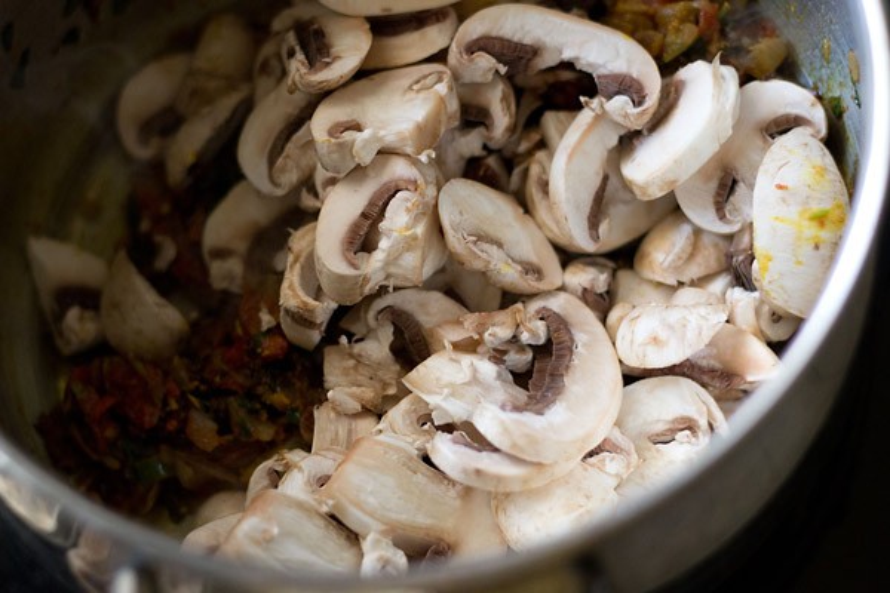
Lengthwise, the white mushroom slice @ column 797, row 221 comes in at around 4 centimetres.
The real-world width of the white mushroom slice @ column 797, row 221 is close to 2 centimetres.
